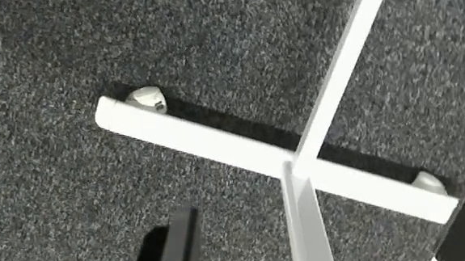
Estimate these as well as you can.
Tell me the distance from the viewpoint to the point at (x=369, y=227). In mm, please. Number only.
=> 1216
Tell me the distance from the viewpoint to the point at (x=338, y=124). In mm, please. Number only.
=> 1119
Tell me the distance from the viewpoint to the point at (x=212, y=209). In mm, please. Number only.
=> 1196
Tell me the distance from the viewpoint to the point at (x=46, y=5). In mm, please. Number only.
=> 1035
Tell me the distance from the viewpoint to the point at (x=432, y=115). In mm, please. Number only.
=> 1113
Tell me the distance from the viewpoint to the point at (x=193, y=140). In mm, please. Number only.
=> 1030
